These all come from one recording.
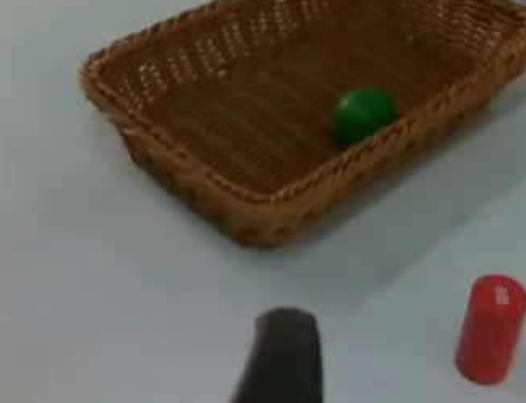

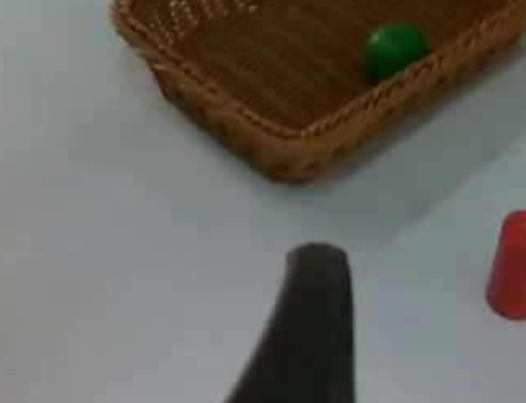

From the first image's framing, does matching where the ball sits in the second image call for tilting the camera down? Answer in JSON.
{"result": "yes"}
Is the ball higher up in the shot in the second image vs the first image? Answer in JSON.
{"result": "yes"}
